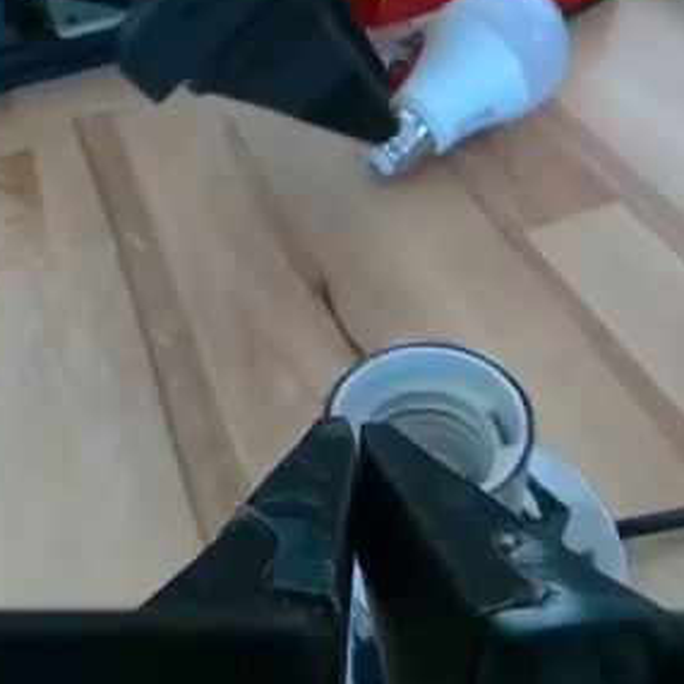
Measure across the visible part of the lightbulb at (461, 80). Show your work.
Actual span ~ 5.2 cm
Endpoints: (433, 19), (484, 127)
Apparent span = sqrt((484 - 433)**2 + (127 - 19)**2) = 119 px
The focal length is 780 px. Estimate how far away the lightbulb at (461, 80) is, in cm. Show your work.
Distance = focal length * actual span / apparent span = 780 * 5.2 / 119 = 34.1 cm
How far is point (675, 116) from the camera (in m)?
0.340
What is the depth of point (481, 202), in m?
0.314
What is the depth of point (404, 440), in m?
0.097
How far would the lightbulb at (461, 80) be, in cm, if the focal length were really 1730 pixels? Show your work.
Distance = focal length * actual span / apparent span = 1730 * 5.2 / 119 = 75.6 cm
